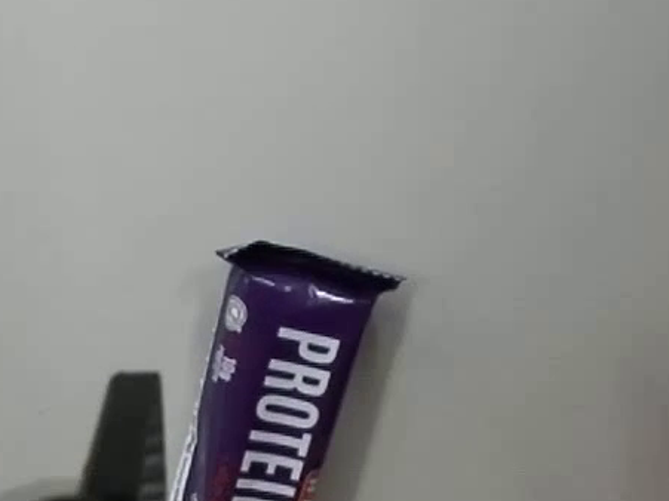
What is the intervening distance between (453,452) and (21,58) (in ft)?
0.52

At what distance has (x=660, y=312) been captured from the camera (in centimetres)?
30.5

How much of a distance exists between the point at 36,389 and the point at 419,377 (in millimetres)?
106

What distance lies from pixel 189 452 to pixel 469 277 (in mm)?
90

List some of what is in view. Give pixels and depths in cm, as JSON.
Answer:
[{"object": "bar", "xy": [272, 402], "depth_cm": 28.3}]

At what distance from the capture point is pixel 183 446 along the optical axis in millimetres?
299

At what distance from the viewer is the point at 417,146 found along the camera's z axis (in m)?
0.29

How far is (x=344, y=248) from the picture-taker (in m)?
0.29

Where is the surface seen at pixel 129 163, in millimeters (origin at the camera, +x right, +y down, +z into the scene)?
(-54, -23, 286)

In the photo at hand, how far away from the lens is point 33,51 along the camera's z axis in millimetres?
278

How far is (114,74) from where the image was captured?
0.921 feet

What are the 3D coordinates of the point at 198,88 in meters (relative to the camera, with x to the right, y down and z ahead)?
(-0.036, -0.042, 0.283)

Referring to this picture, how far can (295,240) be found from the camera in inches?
11.54

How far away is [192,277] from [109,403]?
15.0 centimetres

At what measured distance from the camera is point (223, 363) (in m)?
0.28
